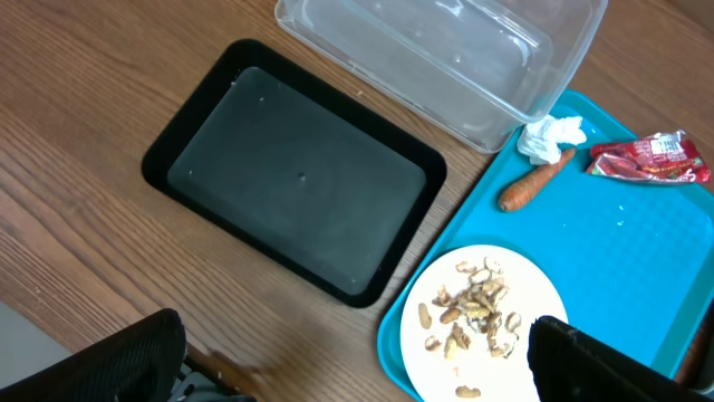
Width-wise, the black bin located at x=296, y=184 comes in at 19.1 cm.
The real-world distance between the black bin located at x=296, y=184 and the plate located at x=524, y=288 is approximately 27.7 cm.
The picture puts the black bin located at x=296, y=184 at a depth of 39.7 cm.
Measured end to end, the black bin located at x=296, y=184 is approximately 27.8 cm.
